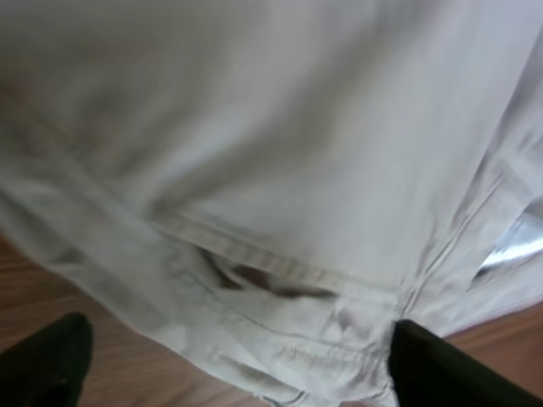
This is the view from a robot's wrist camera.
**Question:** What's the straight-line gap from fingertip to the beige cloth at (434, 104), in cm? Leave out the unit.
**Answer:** 11.6

